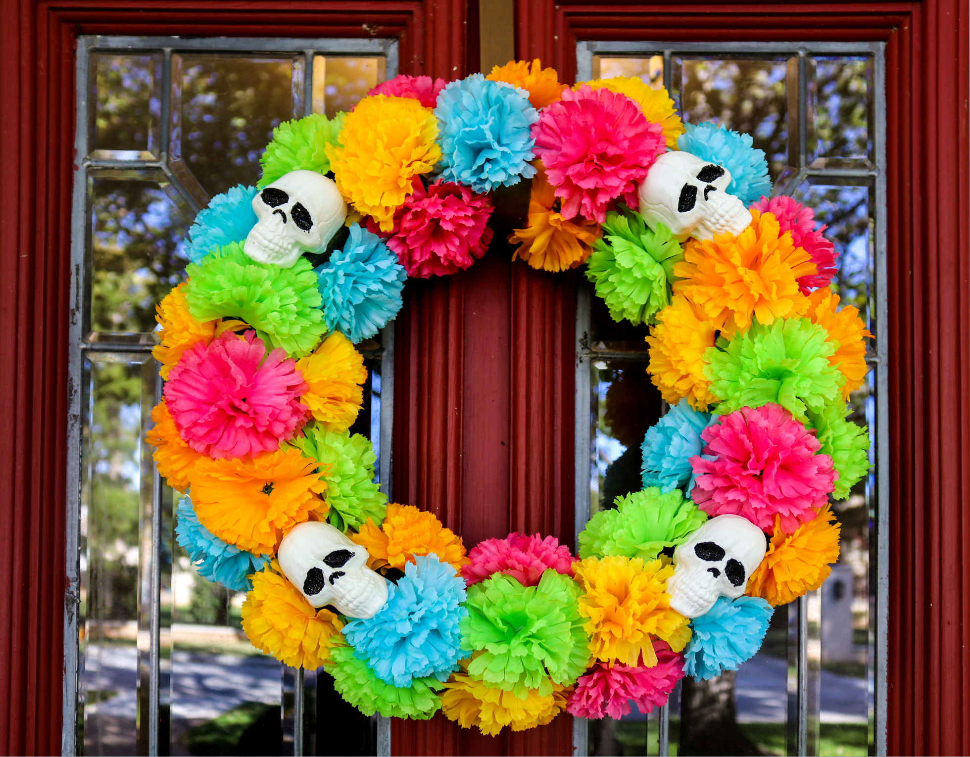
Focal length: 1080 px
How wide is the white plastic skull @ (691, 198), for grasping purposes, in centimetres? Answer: 5.7 cm.
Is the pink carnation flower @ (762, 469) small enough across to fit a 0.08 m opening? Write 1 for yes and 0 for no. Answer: 0
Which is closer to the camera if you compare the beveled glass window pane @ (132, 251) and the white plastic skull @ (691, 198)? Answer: The white plastic skull.
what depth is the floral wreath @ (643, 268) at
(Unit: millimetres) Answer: 768 mm.
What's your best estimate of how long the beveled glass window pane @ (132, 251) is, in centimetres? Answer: 12.5 cm.
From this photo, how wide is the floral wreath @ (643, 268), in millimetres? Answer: 492 mm.
